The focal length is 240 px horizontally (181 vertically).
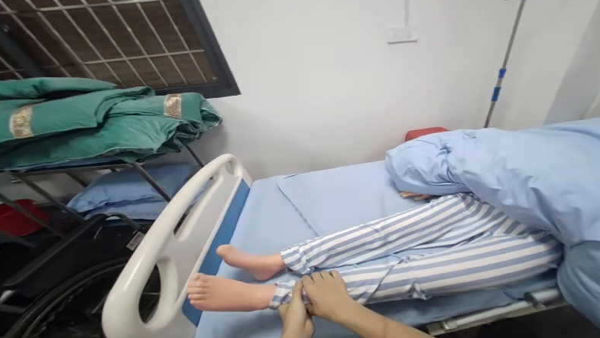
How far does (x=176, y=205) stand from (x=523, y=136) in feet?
3.180

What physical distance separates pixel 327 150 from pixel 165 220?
1388 millimetres

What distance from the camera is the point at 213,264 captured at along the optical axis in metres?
0.766

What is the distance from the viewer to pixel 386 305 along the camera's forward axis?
522 mm

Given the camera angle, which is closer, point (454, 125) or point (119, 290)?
point (119, 290)

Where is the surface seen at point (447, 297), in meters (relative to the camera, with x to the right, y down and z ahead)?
(0.344, 0.400, 0.484)

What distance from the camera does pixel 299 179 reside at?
4.082ft

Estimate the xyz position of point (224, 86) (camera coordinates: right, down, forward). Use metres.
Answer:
(-0.405, -0.620, 1.519)

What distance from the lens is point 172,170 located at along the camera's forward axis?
1691 mm

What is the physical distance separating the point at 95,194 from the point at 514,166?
198.3cm

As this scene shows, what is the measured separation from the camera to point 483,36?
3.793 feet

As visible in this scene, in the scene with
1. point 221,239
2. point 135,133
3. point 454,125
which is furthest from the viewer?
point 454,125

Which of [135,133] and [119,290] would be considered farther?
[135,133]

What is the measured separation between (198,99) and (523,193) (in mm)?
1518

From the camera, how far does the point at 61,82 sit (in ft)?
4.231

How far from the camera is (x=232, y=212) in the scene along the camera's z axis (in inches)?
39.30

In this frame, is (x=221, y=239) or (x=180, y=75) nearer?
(x=221, y=239)

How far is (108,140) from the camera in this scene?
1.094 metres

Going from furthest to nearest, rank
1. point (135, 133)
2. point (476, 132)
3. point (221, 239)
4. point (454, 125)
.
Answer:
point (454, 125) → point (135, 133) → point (221, 239) → point (476, 132)

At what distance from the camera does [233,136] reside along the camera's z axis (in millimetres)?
2228

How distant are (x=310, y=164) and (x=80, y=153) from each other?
1.091 meters

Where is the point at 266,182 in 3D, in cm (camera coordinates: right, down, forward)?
(-15.4, 9.2, 128.0)

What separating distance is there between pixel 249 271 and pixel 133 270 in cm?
27.5
